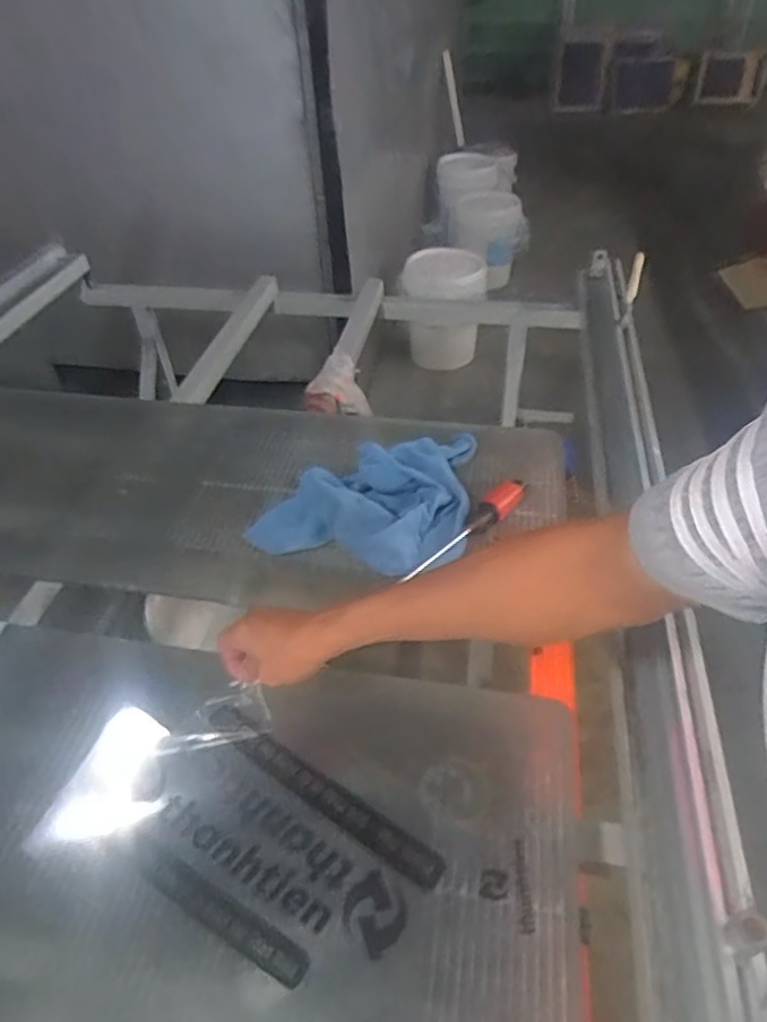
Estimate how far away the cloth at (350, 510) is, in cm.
89.6
